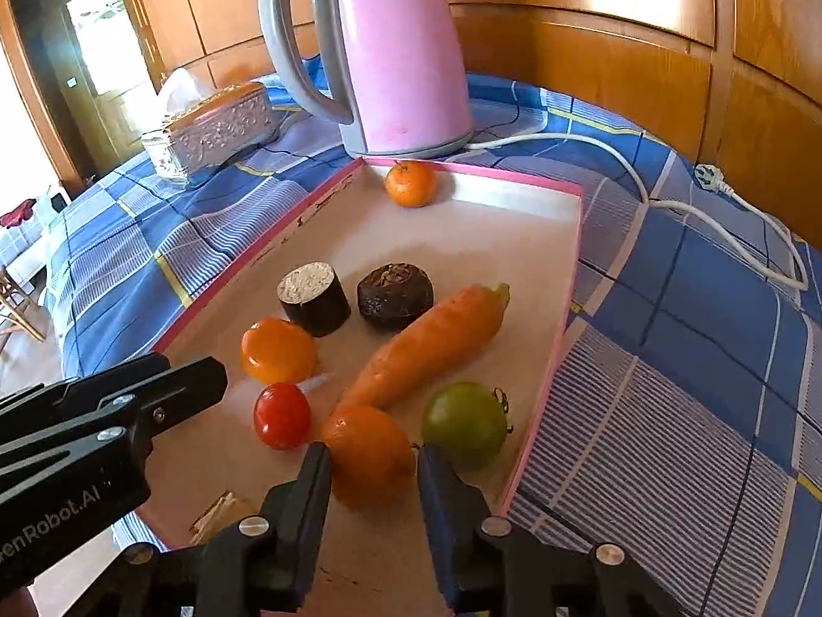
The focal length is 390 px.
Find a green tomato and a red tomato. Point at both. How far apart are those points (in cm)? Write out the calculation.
Green tomato: pixel (463, 417), depth ~ 13.7 cm
Red tomato: pixel (282, 414), depth ~ 15.7 cm
Offset in the image plane ~ 7.1 cm
Depth offset = 15.7 - 13.7 = 2.0 cm
Total distance = sqrt(offset in the image plane**2 + depth offset**2) = sqrt(7.1**2 + 2.0**2) = 7.4 cm
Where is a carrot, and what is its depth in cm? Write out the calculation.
Location: (456, 329)
Edges: (408, 327), (441, 372)
Size in pixels = sqrt((441 - 408)**2 + (372 - 327)**2) = 56 px
Real size ~ 2.5 cm
Distance from the camera = focal length * real size / size in pixels = 390 * 2.5 / 56 = 17.4 cm
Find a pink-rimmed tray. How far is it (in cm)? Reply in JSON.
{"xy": [373, 615], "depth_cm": 11.7}
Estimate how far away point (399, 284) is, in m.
0.194
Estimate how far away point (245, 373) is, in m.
0.200
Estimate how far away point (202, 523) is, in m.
0.122
